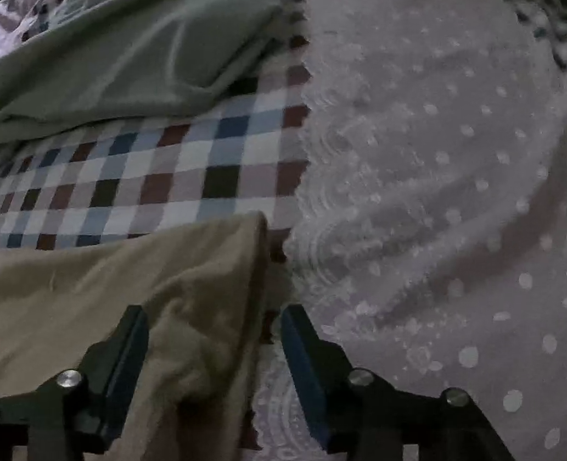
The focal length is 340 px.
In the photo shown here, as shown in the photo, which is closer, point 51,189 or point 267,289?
point 267,289

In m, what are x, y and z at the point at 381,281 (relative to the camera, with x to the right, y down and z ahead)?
(0.047, 0.024, 0.156)

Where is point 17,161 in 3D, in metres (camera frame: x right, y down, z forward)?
(-0.307, -0.083, 0.300)

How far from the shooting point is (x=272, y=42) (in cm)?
27.3

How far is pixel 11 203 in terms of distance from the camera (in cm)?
26.3

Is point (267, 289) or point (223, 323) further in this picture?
point (267, 289)

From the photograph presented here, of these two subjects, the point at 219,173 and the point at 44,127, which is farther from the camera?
the point at 44,127

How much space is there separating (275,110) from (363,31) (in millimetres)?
123

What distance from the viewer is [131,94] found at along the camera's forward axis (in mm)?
255

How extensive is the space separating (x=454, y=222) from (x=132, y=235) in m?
0.198

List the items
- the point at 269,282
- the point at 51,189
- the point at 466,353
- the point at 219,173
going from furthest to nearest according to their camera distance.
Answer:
the point at 51,189, the point at 219,173, the point at 269,282, the point at 466,353

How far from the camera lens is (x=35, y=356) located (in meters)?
0.158

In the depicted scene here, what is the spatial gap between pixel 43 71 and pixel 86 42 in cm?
6.1

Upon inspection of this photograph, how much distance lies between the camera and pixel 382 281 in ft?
0.512

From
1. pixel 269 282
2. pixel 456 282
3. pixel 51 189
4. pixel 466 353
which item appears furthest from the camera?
pixel 51 189

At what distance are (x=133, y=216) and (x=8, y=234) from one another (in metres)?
0.156

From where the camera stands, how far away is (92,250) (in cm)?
19.5

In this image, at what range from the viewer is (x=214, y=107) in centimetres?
25.2

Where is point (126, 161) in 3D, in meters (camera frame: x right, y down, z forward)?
(-0.124, -0.056, 0.246)

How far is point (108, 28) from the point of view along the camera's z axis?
254 mm

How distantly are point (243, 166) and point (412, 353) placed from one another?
15.0 cm

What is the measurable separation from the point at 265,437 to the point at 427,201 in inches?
5.48

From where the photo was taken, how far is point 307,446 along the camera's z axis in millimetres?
117
